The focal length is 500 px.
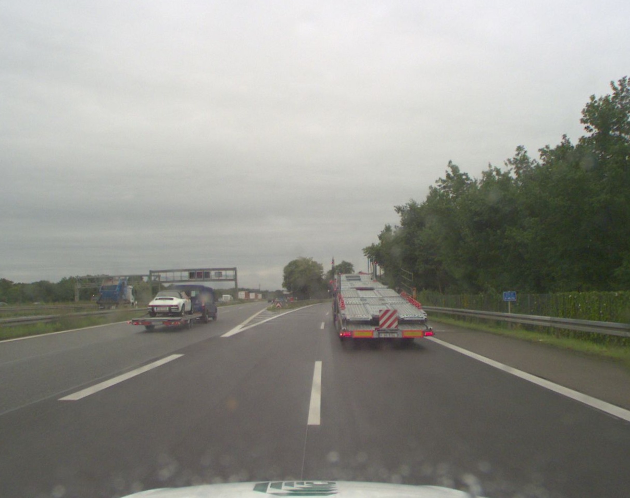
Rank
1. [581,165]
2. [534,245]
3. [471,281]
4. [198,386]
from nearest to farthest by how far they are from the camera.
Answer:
[198,386] < [581,165] < [534,245] < [471,281]

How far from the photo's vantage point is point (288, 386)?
8586 mm

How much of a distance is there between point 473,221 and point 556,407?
25579 millimetres

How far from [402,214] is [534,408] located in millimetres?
52497

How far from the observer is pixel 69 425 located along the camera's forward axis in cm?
581

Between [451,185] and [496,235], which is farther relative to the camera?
[451,185]

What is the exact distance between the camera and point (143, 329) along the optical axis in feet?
73.5

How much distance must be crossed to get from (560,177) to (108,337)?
61.3 feet

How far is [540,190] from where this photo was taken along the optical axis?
2390 cm

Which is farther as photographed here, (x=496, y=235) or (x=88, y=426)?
(x=496, y=235)

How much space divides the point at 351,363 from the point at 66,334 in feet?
47.4

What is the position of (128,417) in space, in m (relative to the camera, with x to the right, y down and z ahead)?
(-2.38, 2.11, 6.13)

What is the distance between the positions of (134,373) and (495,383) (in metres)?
6.96

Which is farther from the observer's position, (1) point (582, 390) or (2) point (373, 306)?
(2) point (373, 306)

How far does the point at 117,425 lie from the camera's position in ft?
18.8

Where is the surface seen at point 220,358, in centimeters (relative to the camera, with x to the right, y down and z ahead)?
(-244, 278, 1259)

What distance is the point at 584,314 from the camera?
58.7 ft

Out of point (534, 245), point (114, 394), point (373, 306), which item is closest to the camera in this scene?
point (114, 394)

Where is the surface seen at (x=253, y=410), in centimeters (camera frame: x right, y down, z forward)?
(-86, 219, 673)

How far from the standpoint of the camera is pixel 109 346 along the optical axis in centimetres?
1574

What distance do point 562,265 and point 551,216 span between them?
3201 millimetres

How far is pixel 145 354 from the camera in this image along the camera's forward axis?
13.3 meters

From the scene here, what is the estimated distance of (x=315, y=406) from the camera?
6835 mm
